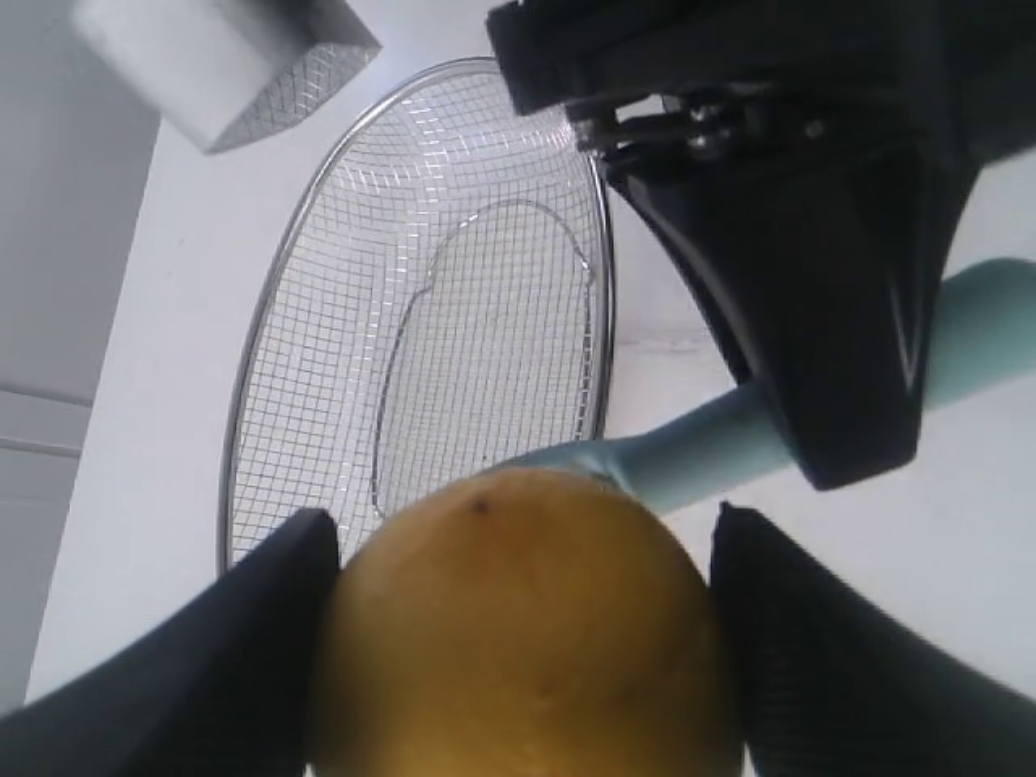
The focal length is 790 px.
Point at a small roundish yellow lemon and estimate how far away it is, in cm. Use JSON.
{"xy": [523, 630], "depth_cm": 8.7}
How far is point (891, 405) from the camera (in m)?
0.13
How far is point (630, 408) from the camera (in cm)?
34.8
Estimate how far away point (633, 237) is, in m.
0.37
